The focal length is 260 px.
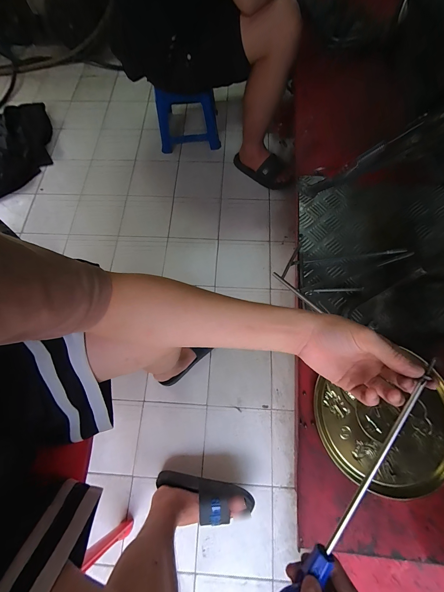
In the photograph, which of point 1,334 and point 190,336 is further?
point 190,336

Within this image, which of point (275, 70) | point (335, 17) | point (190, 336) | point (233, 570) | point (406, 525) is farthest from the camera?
point (335, 17)

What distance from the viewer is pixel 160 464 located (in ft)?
2.48

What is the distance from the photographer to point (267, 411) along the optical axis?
0.79 meters

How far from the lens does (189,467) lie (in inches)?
29.49

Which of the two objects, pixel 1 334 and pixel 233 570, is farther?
pixel 233 570

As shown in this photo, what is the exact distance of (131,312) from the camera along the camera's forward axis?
0.30 meters

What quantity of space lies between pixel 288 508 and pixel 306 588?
0.57 meters

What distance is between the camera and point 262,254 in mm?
979

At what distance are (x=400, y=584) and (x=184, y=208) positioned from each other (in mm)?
1225

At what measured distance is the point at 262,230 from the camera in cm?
104.9

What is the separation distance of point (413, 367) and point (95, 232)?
43.47 inches

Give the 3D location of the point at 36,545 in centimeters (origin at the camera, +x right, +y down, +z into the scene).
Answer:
(-22.9, 30.8, 32.0)

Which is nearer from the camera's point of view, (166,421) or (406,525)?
(406,525)

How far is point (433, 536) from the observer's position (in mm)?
433

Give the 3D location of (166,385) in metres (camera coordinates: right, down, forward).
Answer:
(-0.177, 0.285, 0.824)

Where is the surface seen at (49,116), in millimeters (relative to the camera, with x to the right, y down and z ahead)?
(-840, -876, 1262)

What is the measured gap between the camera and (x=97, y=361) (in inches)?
13.96

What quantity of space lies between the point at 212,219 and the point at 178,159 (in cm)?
37.5

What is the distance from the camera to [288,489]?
723 millimetres

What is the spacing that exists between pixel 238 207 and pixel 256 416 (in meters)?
0.80

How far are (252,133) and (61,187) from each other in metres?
0.84

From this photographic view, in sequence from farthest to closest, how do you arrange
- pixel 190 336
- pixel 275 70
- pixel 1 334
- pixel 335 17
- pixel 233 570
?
pixel 335 17
pixel 275 70
pixel 233 570
pixel 190 336
pixel 1 334
